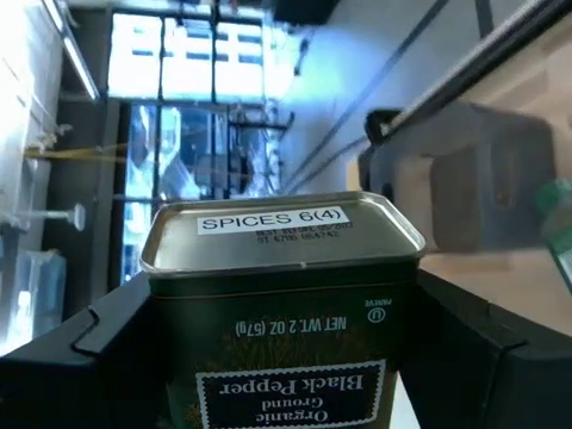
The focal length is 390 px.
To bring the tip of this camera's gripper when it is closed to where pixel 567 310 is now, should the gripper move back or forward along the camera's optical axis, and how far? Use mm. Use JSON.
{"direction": "forward", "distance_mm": 239}

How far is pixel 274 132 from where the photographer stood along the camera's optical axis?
4.99 metres

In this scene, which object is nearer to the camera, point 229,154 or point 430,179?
point 430,179

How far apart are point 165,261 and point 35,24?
5084 millimetres

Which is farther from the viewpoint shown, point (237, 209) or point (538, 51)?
point (538, 51)

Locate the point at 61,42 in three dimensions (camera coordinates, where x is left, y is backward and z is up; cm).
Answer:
(270.4, -438.6, 207.6)

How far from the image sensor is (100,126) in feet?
14.82

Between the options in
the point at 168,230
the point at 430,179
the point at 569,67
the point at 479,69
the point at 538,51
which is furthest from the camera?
the point at 430,179

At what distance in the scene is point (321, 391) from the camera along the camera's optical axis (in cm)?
8.9

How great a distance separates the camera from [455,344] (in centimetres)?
7.4

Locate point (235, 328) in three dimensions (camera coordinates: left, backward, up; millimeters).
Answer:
(10, -79, -23)

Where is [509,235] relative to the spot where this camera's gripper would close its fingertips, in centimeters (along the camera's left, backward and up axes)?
(-18.7, -23.6, 0.0)

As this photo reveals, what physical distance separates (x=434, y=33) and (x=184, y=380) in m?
2.22

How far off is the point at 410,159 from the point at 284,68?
4.36m

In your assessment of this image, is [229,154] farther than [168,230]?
Yes

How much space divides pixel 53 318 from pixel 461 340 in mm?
4777

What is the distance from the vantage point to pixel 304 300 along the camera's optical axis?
0.08 metres

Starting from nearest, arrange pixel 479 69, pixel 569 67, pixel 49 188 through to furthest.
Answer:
pixel 569 67 → pixel 479 69 → pixel 49 188

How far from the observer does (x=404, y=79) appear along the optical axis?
2.25 meters

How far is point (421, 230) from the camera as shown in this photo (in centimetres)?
55.7

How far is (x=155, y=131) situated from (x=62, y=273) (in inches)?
78.34

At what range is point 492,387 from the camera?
65 mm

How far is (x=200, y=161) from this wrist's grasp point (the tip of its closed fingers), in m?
4.79

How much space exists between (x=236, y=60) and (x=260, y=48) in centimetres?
34.8

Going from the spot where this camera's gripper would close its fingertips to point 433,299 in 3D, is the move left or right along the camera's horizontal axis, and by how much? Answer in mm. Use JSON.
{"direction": "right", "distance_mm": 30}

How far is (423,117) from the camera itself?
1.757 ft

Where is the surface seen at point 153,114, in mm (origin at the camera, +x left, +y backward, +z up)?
(1649, -4655, 1231)
